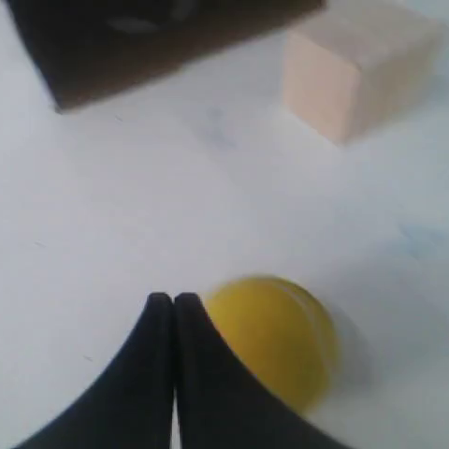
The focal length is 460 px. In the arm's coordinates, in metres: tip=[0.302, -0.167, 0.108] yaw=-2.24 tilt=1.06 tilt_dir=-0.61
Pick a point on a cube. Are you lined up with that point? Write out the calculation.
Cube: pixel (359, 61)
Spot straight below the gripper: (195, 429)
Gap right in the picture ≈ 0.097 m
Gap up in the picture ≈ 0.161 m
Picture right, in the arm's axes = (cos(yaw), sin(yaw)) = (cos(-2.24), sin(-2.24)) = (-0.620, -0.784)
Picture up, in the arm's axes = (-sin(yaw), cos(yaw)) = (0.784, -0.620)
Move = gap right * picture right + gap up * picture up = 0.097 * (-0.620, -0.784) + 0.161 * (0.784, -0.620) = (0.066, -0.176) m
Target = tip + move = (0.302, -0.167) + (0.066, -0.176) = (0.368, -0.343) m
Length of the move = sqrt(0.066^2 + (-0.176)^2) = 0.188 m
Lined up (within 0.02 m)? 0.188 >= 0.02, so no
